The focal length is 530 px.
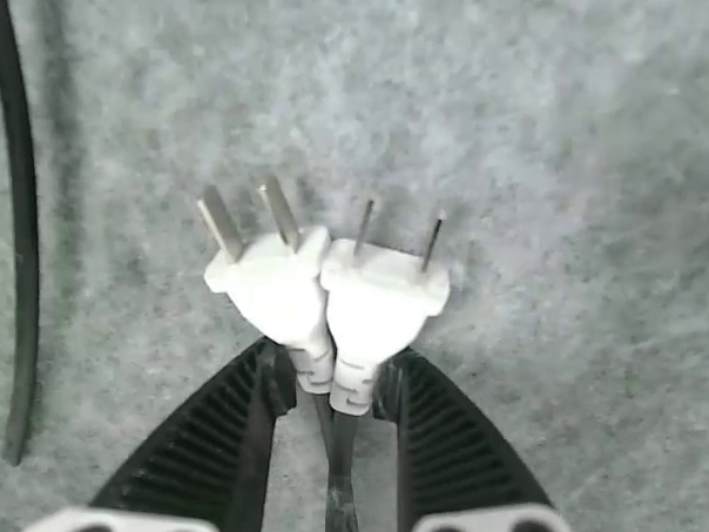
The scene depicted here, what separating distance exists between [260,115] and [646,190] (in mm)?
75

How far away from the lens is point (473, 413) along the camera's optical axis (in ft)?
0.319

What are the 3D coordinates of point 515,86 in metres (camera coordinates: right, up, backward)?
(0.029, 0.032, -0.095)

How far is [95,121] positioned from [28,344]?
5.5 centimetres

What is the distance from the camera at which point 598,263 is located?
10.9 cm

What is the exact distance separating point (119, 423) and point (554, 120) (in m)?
0.124

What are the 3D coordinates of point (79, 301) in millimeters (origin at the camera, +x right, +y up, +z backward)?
(-62, -8, -121)

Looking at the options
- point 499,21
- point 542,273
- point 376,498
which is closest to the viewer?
point 499,21

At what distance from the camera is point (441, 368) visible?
0.123 metres

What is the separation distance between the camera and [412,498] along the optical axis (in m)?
0.083

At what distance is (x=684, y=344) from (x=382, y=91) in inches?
3.39

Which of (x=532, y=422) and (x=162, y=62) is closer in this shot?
(x=162, y=62)

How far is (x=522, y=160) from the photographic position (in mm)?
100

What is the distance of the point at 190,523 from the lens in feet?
0.245

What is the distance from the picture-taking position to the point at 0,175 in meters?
0.109

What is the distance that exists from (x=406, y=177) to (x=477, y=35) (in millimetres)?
28

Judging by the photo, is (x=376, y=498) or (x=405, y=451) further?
(x=376, y=498)

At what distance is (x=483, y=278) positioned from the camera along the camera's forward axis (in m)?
0.112

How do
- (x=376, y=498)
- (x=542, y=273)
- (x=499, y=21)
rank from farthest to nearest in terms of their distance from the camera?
(x=376, y=498) > (x=542, y=273) > (x=499, y=21)

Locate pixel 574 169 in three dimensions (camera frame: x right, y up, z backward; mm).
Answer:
(42, 18, -101)

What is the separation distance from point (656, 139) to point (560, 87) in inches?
0.83

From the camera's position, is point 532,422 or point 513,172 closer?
point 513,172

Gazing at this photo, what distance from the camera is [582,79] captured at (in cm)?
9.3
